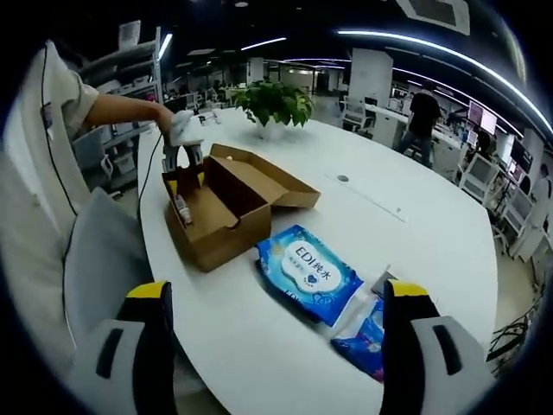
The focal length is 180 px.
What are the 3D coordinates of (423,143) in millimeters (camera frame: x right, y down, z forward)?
(2114, -871, 1887)

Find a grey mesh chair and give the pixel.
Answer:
(95,259)

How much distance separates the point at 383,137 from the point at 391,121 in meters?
0.345

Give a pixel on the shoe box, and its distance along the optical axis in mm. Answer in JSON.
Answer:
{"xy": [220, 215], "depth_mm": 425}

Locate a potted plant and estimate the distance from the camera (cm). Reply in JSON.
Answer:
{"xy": [275, 104], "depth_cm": 70.3}

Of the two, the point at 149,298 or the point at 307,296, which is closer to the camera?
the point at 149,298

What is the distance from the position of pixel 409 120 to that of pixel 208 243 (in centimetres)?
299.6

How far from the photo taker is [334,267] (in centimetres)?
28.2

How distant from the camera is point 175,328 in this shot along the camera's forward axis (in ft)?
0.692

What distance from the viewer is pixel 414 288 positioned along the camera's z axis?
0.249ft

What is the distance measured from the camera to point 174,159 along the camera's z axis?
35.9cm

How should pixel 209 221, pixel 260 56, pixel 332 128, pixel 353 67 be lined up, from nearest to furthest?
pixel 209 221 < pixel 332 128 < pixel 353 67 < pixel 260 56

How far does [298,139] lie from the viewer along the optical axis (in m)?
0.866

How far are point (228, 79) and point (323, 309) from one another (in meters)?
7.012

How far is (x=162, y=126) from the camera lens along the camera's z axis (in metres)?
0.335

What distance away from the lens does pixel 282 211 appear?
443mm

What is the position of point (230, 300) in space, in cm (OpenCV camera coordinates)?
(-7.8, 16.0, 26.6)

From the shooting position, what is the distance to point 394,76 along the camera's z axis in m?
3.758

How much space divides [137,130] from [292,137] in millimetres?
2079

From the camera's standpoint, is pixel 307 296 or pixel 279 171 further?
pixel 279 171
